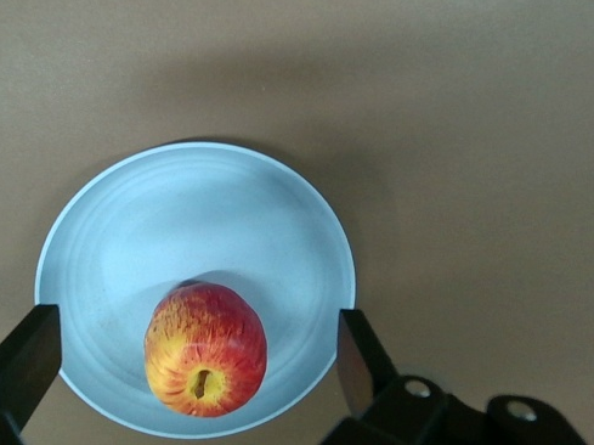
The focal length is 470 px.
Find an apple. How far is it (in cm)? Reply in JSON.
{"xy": [205, 341], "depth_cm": 25.7}
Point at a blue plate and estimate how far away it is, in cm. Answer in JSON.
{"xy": [216, 213], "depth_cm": 30.3}
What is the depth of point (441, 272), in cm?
32.9
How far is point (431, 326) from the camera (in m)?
0.34
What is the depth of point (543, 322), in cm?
34.2
